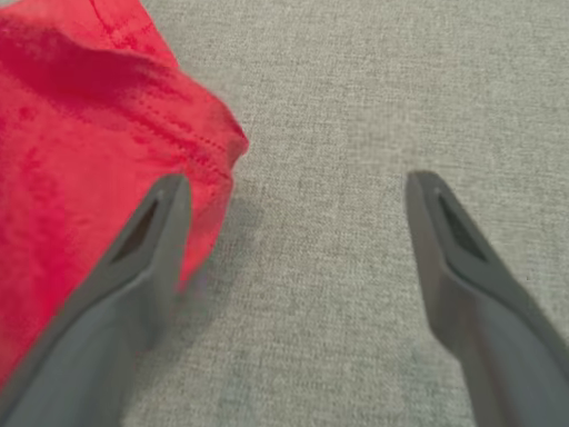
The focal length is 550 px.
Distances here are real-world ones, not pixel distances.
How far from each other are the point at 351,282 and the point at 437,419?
0.042 meters

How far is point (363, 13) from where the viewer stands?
0.239 m

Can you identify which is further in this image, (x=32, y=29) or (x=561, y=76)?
(x=561, y=76)

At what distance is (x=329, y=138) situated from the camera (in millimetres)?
198

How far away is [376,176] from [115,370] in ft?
0.424

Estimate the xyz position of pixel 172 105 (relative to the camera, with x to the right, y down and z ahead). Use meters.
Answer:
(-0.031, -0.030, 0.148)

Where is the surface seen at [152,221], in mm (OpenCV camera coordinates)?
(-22, 1, 93)

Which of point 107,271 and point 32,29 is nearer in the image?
point 107,271

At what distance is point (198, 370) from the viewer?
0.158 meters

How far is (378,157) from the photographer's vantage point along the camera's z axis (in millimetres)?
192

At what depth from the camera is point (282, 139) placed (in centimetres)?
20.0

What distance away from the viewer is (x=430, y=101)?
0.673ft

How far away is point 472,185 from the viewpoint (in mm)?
183

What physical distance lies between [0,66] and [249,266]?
3.55 inches

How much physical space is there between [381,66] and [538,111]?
0.061 m

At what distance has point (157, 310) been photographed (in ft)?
0.284

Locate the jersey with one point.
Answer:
(11,132)
